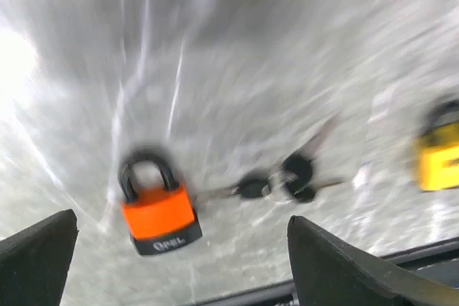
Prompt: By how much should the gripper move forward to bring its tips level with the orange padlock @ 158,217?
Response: 4.8cm

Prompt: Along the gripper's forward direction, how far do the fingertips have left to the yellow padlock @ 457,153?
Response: 9.4cm

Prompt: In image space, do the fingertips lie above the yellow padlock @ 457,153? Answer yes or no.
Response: No

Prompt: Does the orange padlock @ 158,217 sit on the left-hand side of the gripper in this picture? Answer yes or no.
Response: Yes

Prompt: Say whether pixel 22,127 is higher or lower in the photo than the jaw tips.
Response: Higher

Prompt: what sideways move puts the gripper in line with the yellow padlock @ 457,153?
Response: Right by 18.3cm

